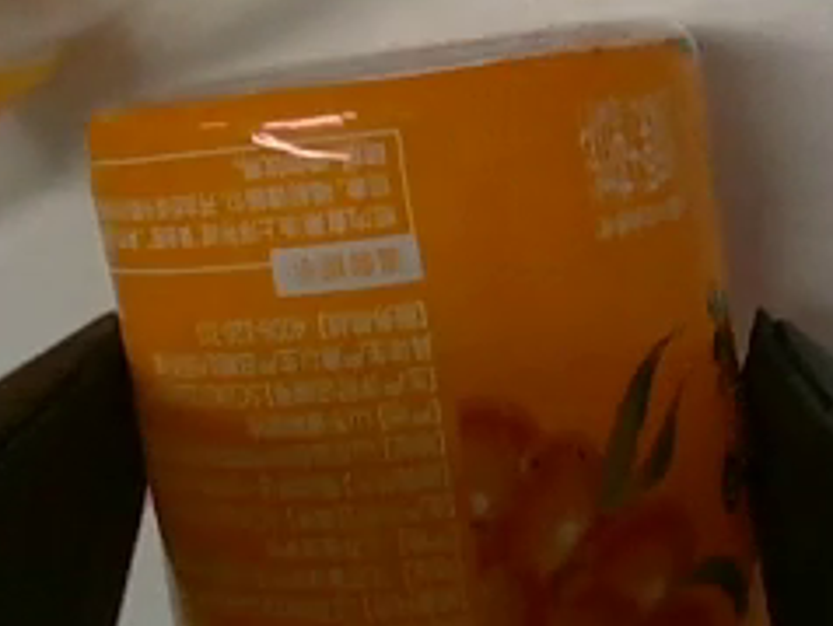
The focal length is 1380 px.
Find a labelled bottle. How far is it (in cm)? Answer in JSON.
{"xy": [428, 337], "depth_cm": 11.9}
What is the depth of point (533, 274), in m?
0.119
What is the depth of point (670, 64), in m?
0.129
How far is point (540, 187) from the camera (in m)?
0.119
